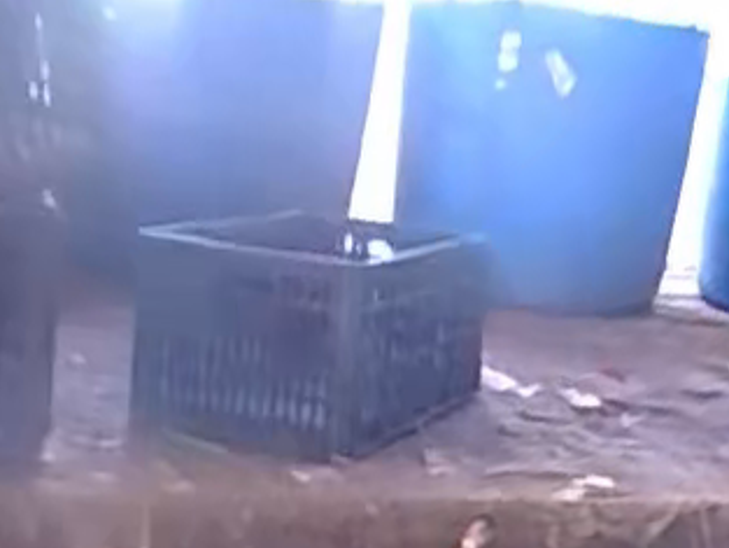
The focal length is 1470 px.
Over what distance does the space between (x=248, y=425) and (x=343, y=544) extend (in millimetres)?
241

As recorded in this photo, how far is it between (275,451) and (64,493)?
0.233 metres

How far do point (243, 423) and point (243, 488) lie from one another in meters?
0.209

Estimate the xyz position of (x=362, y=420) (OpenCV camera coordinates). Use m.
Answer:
(-0.002, 0.161, 1.610)

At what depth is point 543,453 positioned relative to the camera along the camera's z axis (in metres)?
1.807

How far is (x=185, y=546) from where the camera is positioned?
145.5cm

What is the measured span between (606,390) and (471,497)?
563 millimetres

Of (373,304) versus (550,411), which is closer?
(373,304)

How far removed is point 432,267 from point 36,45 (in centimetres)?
52.5

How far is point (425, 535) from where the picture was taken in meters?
1.488

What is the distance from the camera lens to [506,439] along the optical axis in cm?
178.2

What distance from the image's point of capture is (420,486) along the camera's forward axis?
1.557m

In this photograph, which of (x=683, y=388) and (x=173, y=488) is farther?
(x=683, y=388)

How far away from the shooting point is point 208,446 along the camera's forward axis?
157.3 cm

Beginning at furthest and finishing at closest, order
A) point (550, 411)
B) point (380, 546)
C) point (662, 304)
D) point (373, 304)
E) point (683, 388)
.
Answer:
point (662, 304) > point (683, 388) > point (550, 411) > point (373, 304) > point (380, 546)

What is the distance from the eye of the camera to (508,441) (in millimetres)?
1782

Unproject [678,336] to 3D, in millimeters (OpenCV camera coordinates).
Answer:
(558, 112, 2574)

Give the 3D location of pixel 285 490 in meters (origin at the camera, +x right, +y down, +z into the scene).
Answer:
(-0.080, 0.220, 1.496)

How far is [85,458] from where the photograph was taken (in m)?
1.554

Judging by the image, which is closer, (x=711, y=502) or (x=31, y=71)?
(x=711, y=502)

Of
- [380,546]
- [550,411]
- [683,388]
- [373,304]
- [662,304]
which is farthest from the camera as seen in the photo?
[662,304]

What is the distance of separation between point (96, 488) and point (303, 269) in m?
0.351

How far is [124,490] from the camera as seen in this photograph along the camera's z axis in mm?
1471
